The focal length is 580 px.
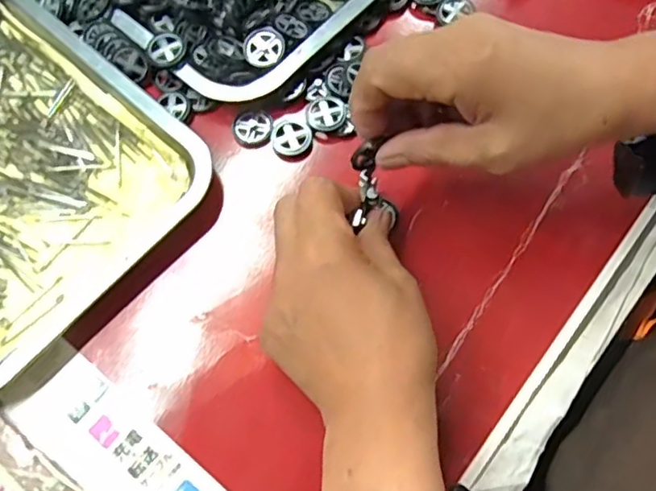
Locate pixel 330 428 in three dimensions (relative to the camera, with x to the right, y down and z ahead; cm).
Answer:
(0.1, 8.6, 27.3)

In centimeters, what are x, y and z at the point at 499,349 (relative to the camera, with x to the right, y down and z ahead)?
(9.9, 6.1, 33.8)

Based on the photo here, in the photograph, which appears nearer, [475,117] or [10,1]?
[475,117]

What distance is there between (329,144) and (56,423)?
0.24 meters

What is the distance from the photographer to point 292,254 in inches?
11.19

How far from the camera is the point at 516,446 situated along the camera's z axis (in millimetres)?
321

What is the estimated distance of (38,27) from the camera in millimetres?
419

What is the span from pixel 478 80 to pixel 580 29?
0.24 meters

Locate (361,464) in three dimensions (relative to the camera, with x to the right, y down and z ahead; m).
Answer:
(0.014, 0.094, 0.249)

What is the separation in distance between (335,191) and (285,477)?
0.16 metres

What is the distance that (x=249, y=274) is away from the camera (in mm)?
359

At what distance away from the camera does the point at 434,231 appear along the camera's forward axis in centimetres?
37.4

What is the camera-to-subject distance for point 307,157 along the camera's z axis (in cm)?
39.1

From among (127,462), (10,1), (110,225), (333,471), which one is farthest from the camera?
(10,1)

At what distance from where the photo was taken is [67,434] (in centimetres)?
33.2

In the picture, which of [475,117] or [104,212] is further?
[104,212]

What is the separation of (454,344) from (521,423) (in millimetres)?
56

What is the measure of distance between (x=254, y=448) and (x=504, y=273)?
0.593 feet

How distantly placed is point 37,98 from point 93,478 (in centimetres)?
26.0

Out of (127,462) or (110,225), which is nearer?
(127,462)

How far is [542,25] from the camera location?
0.45 metres

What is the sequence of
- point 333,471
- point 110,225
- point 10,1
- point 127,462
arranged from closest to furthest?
1. point 333,471
2. point 127,462
3. point 110,225
4. point 10,1

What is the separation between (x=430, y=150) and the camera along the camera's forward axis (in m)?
0.30
